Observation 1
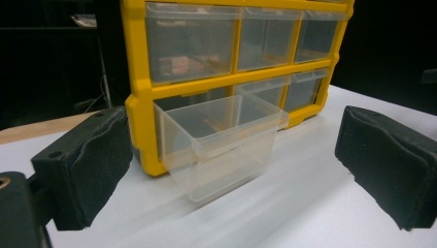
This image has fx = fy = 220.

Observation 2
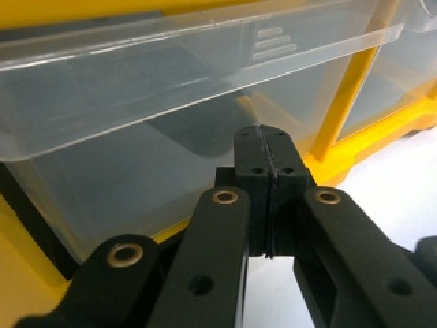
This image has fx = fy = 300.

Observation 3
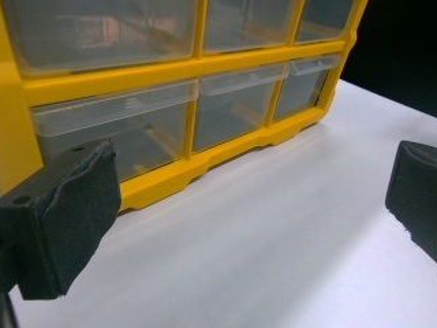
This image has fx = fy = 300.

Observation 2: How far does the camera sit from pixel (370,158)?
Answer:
It's roughly 19.4 centimetres from the lens.
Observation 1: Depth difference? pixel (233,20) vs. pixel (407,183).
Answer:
It's 20.5 centimetres farther away.
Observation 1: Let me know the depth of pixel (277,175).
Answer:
Pixel (277,175) sits about 31.4 centimetres away.
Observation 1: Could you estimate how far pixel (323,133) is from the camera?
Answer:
Maybe 43.1 centimetres.
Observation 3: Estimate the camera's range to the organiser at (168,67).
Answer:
Close to 21.3 centimetres.
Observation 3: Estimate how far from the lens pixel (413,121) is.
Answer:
51.8 centimetres, roughly.
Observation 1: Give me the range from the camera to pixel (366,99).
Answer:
It's roughly 61.2 centimetres from the lens.
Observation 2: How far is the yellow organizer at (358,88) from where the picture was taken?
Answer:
11.6 centimetres, roughly.
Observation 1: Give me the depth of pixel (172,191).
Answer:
Around 27.4 centimetres.
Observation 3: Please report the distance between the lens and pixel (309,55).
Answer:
It's about 33.0 centimetres away.
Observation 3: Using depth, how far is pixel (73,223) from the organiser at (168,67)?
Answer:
Roughly 16.2 centimetres.
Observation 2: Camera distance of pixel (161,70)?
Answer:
Maybe 6.3 centimetres.
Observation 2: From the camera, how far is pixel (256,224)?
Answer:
The depth is 8.6 centimetres.
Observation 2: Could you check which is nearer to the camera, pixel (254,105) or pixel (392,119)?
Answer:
Pixel (254,105) is the nearer one.
